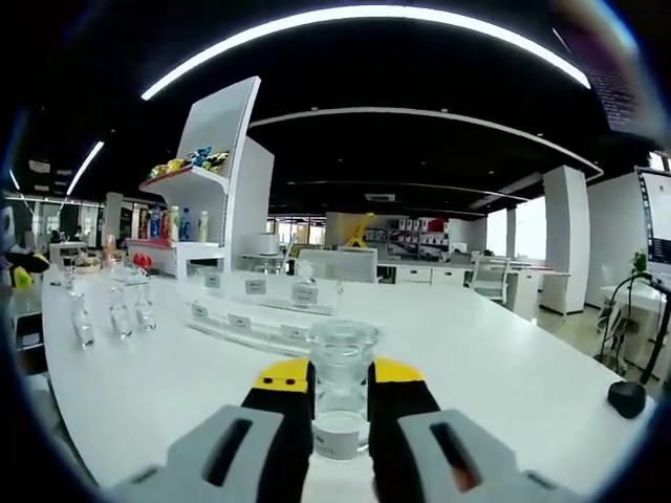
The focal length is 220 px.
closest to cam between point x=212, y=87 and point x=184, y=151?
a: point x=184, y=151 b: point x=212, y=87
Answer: a
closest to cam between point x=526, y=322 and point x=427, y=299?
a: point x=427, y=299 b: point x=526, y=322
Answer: b
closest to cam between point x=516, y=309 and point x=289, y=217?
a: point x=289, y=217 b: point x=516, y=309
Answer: b
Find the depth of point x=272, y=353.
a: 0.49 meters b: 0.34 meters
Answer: b
